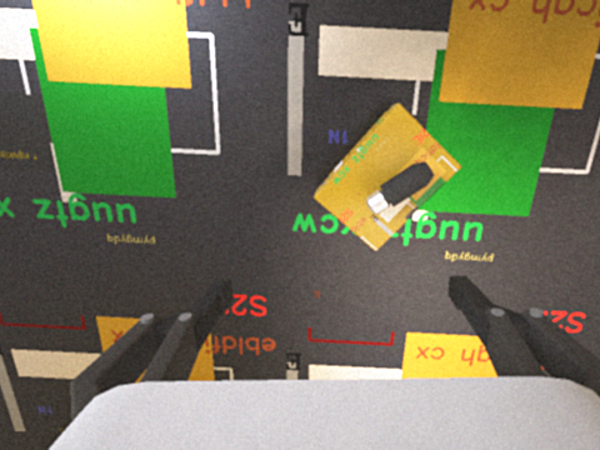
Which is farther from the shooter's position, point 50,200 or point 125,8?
point 50,200

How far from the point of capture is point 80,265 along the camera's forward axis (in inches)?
12.58

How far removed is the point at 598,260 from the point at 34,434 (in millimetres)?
594

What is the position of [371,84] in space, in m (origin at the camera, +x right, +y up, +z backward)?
(0.055, 0.104, -0.241)

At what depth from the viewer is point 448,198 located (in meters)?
0.259

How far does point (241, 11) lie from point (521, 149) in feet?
0.761

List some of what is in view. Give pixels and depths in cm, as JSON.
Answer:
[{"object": "plug", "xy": [400, 188], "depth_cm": 21.1}, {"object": "box", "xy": [378, 168], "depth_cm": 22.6}]

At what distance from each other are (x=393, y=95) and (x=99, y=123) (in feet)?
0.749

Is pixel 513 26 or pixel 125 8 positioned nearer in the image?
pixel 513 26

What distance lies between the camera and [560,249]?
25.9cm

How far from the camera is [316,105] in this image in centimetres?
25.1

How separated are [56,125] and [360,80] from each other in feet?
0.784

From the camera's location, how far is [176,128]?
0.270 meters

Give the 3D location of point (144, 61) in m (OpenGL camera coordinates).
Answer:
(-0.112, 0.120, -0.258)

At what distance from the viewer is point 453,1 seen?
218mm

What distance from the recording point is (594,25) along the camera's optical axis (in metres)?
0.209

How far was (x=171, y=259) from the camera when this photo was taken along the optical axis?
1.006ft

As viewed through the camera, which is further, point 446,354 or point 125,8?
point 446,354
